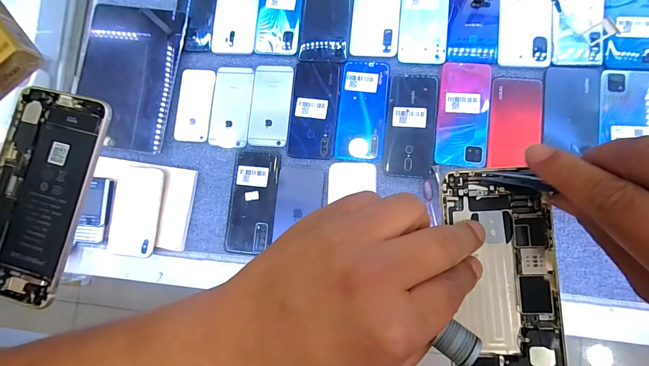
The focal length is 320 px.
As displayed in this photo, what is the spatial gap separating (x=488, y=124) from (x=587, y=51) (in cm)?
17.7

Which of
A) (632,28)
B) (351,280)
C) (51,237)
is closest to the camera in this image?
(351,280)

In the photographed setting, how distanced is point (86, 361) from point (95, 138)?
0.15m

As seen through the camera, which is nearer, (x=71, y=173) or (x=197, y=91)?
(x=71, y=173)

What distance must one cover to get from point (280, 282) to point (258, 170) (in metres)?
0.37

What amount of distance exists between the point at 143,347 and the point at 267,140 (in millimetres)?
382

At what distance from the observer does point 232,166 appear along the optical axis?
52.2 cm

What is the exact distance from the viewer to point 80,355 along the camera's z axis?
0.551ft

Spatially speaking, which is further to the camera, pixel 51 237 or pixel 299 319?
pixel 51 237

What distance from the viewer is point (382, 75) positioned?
1.634 ft

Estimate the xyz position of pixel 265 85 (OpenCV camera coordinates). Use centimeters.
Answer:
(-9.7, -15.9, 52.7)

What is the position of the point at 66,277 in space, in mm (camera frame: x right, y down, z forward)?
(-417, 154, 531)

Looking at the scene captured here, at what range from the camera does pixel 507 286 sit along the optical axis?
0.20 m

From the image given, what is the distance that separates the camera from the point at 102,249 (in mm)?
524

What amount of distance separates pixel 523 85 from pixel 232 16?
1.571ft

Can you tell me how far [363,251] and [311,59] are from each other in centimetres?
44.9

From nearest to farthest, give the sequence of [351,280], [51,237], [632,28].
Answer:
[351,280] → [51,237] → [632,28]

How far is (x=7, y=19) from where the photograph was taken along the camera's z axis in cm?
25.8

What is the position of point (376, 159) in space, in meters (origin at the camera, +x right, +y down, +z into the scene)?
(0.081, -0.035, 0.485)

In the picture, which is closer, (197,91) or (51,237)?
(51,237)

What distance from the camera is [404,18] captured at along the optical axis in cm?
50.2

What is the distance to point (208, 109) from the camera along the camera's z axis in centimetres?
53.6

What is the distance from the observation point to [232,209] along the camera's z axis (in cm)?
51.3
